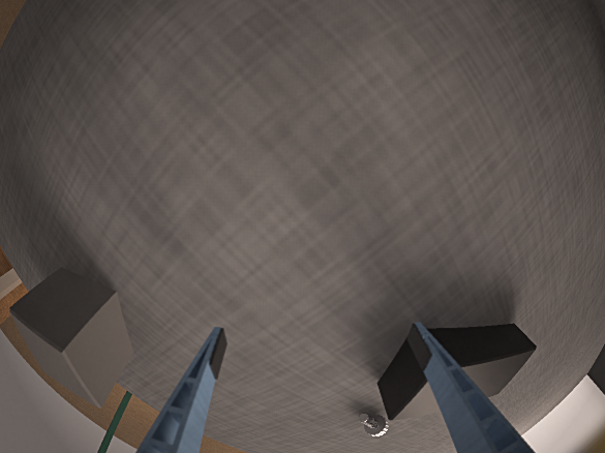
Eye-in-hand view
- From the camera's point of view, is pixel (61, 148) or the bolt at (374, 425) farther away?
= bolt at (374, 425)
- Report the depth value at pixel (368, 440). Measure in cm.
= 17.4
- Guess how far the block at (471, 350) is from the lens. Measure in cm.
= 9.8
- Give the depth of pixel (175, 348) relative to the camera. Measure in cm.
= 11.7
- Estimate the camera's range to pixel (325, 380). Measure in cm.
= 12.8
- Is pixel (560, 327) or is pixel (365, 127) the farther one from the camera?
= pixel (560, 327)
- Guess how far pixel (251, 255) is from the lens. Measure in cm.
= 9.8
